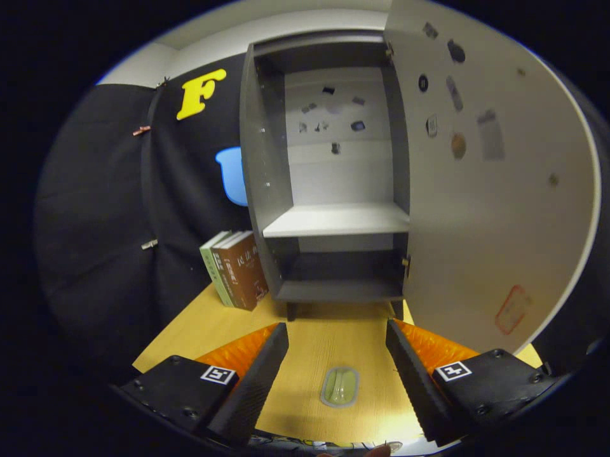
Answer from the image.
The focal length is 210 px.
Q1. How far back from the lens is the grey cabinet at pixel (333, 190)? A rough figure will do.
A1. 31 cm

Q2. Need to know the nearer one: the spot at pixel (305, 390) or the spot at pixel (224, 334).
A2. the spot at pixel (305, 390)

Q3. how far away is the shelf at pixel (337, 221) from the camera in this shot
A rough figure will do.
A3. 24 cm

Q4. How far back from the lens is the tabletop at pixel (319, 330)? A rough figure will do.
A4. 25 cm

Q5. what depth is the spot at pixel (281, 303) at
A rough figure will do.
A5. 32 cm

